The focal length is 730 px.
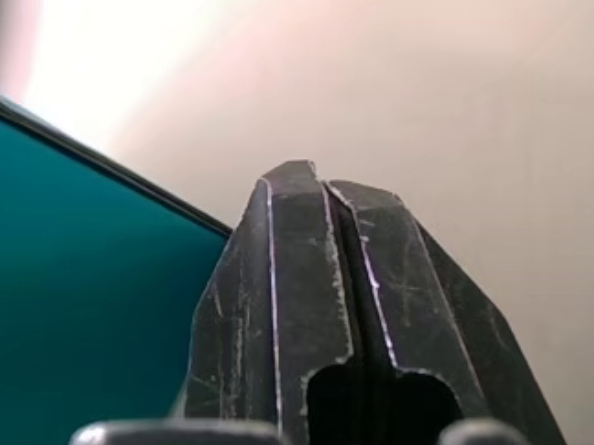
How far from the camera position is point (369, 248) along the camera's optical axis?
0.074 metres

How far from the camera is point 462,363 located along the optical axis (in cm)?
6.5

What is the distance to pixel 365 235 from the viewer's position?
0.247ft

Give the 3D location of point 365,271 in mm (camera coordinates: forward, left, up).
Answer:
(72, -7, -5)

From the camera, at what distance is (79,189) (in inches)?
3.25

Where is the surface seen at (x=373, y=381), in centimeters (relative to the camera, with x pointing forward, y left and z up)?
(6.5, -0.7, -1.4)

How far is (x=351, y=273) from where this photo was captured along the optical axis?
7.3 centimetres

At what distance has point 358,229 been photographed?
0.076 meters

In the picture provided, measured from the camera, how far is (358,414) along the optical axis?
0.214ft

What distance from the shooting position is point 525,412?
0.062 m

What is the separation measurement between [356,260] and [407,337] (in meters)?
0.011

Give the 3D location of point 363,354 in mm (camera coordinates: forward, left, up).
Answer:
(66, -6, -12)

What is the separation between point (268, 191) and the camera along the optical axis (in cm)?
8.0

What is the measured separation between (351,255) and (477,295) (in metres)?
0.013
